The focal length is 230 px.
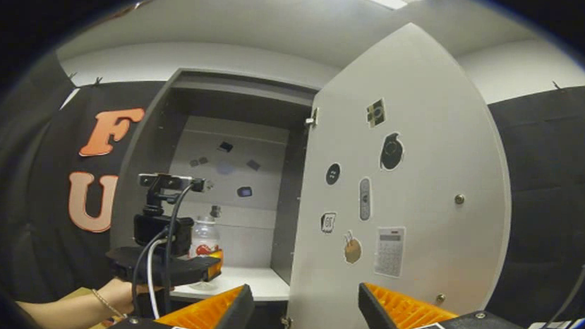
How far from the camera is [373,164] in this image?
0.258 m

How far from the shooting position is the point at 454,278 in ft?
0.370

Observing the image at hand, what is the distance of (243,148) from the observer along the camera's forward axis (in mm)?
836

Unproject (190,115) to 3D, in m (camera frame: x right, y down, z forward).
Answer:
(-0.382, -0.224, 0.781)

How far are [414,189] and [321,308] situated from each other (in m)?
0.255

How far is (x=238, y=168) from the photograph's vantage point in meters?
0.804

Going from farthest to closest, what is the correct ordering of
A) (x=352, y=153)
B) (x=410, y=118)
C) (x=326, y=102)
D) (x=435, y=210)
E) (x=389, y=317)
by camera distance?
(x=326, y=102)
(x=352, y=153)
(x=410, y=118)
(x=435, y=210)
(x=389, y=317)

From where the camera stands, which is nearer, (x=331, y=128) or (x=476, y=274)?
(x=476, y=274)

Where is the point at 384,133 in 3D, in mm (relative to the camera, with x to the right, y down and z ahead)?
(109, -46, 252)

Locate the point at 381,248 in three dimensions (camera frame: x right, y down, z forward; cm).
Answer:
(9.2, 9.5, 20.2)

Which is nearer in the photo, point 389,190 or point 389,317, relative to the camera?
point 389,317

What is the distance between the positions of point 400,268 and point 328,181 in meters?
0.215

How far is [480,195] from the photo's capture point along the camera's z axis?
11.8 cm

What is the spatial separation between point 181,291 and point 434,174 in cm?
51.9

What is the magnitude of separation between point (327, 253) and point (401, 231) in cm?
15.6

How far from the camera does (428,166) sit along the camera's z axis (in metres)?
0.175

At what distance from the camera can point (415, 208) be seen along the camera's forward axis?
177 millimetres

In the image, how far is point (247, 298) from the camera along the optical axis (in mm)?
123

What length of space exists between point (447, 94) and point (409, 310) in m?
0.202

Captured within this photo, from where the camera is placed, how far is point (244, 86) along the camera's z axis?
602 millimetres

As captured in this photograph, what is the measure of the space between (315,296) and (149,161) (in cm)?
50.6

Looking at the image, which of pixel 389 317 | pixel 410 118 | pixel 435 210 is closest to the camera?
pixel 389 317

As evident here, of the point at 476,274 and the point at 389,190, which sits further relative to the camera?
the point at 389,190
